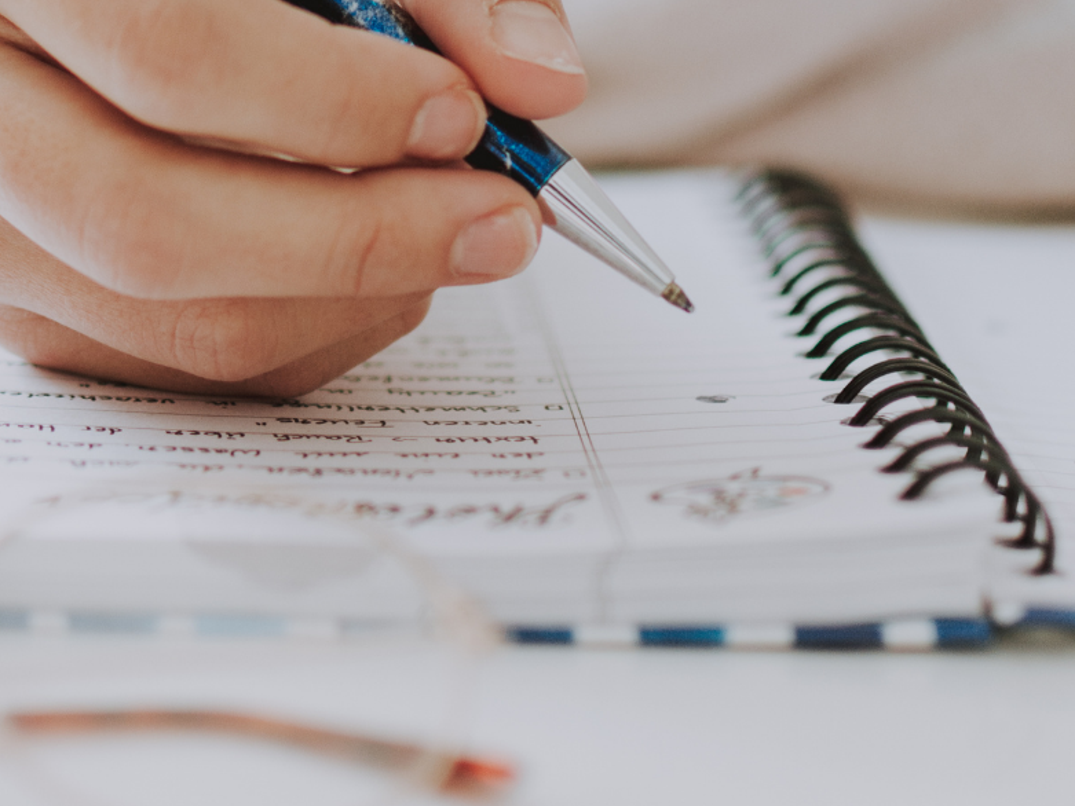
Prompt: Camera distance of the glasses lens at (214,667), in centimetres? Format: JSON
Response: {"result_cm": 20.0}

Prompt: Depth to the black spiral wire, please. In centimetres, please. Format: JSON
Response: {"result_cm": 25.3}

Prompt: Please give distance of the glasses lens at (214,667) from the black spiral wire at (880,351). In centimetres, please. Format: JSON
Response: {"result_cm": 9.7}

